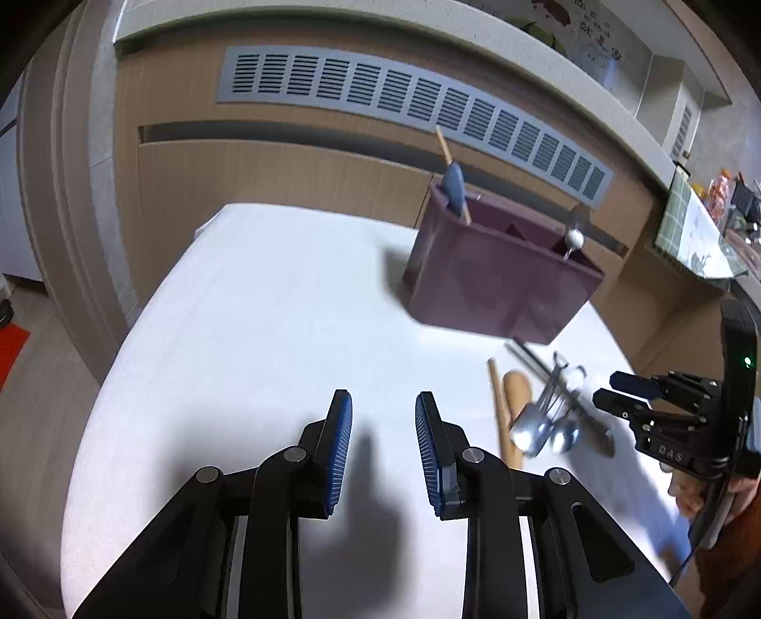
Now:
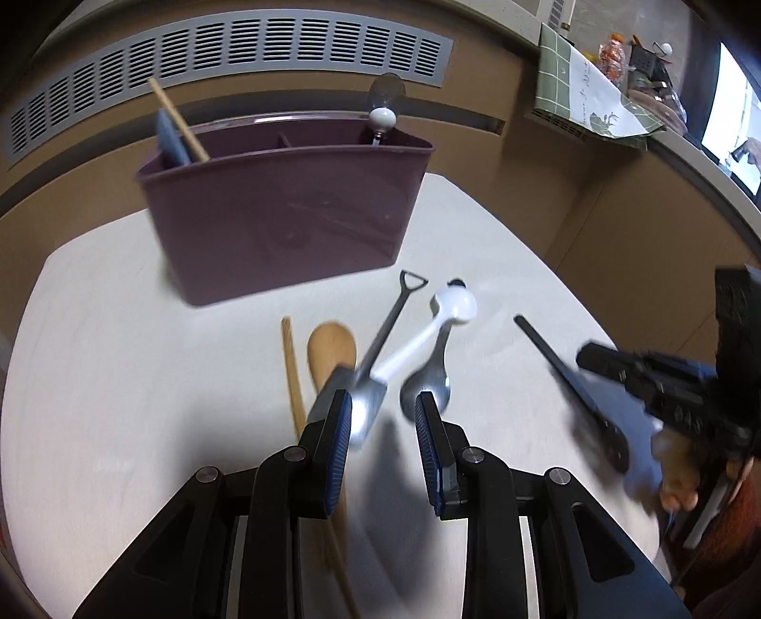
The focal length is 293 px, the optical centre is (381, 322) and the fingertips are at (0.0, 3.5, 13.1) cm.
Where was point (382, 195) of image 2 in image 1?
[567, 298]
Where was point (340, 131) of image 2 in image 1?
[546, 237]
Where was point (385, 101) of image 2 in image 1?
[577, 224]
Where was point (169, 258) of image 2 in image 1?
[412, 278]
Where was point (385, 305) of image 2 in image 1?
[544, 371]
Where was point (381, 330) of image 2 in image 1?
[546, 388]
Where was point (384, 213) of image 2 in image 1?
[561, 309]
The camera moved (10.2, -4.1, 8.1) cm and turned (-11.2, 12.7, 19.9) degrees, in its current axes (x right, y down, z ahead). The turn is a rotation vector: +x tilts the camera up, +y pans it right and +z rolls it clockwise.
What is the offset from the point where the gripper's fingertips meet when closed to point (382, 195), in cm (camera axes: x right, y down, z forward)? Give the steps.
Same point in image 1: (567, 298)
Lens distortion: too large to triangulate
Estimated depth ≈ 18.2 cm
Right of the camera ≈ 0.1 cm
Down from the camera ≈ -8.4 cm
Offset = (right, down, depth) − fingertips = (0.1, -8.4, 18.2) − (0.0, 3.5, 13.1) = (0.1, -11.9, 5.1) cm
Is that point where the fingertips would close? no
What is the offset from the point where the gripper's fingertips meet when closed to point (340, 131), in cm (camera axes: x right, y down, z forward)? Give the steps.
Same point in image 1: (546, 237)
Lens distortion: too large to triangulate
Estimated depth ≈ 19.7 cm
Right of the camera ≈ -3.2 cm
Down from the camera ≈ -15.2 cm
Offset = (right, down, depth) − fingertips = (-3.2, -15.2, 19.7) − (0.0, 3.5, 13.1) = (-3.2, -18.7, 6.6) cm
Is that point where the fingertips would close? no
